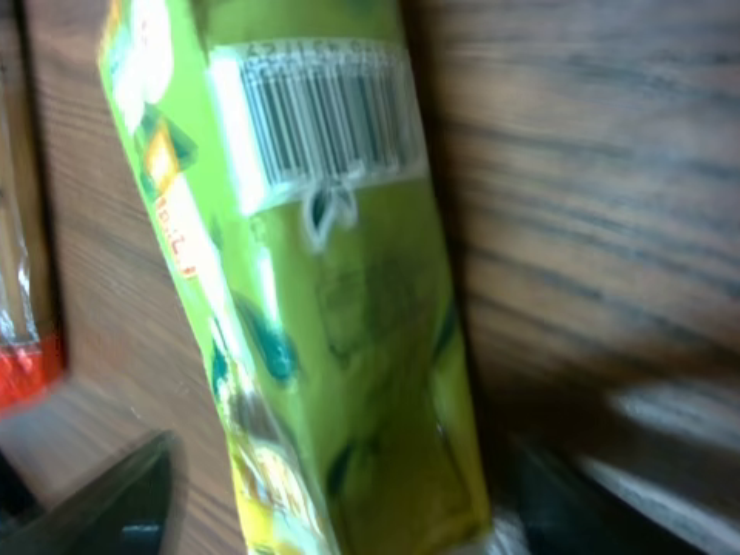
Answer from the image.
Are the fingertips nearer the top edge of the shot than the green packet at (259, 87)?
no

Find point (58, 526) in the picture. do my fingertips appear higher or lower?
higher

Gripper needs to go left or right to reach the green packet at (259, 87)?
left

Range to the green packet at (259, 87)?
7.2 cm

